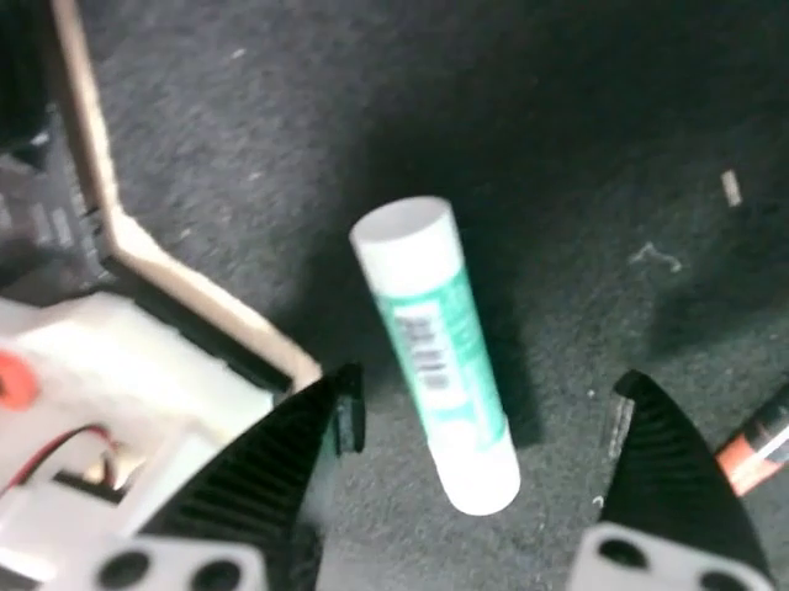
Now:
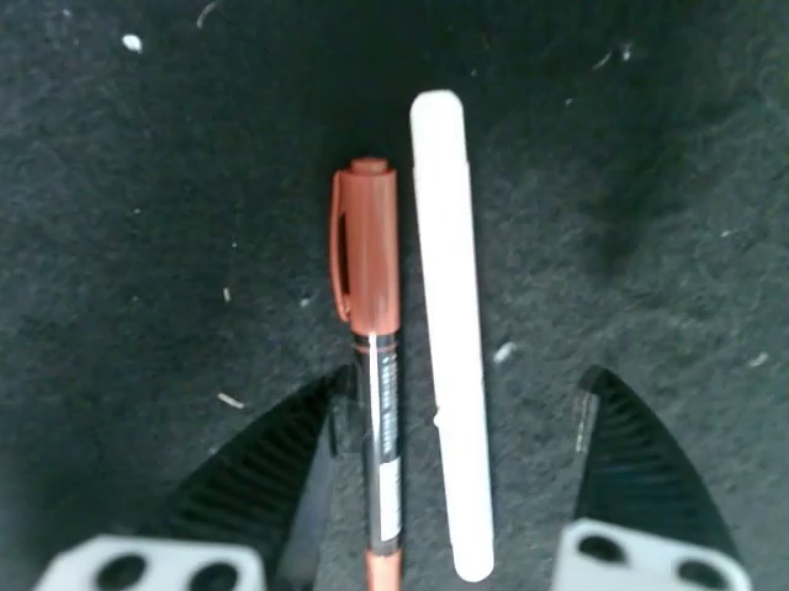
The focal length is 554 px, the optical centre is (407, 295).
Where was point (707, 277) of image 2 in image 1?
out of view
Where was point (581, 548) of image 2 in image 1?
on the gripper
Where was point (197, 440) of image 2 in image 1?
[610, 223]
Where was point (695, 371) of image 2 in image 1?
out of view
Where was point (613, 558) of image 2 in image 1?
on the gripper
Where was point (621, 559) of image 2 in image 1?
on the gripper
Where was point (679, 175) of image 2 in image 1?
out of view
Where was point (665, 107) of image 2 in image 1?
out of view
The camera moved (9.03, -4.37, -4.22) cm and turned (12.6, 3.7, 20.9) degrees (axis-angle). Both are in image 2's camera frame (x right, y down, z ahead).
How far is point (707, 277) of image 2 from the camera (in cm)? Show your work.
Same point in image 1: out of view, so can't triangulate
Depth by eye ≈ 14.9 cm
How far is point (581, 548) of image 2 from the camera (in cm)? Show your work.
Same point in image 1: it moves with the camera, so can't triangulate
Depth by eye ≈ 7.8 cm
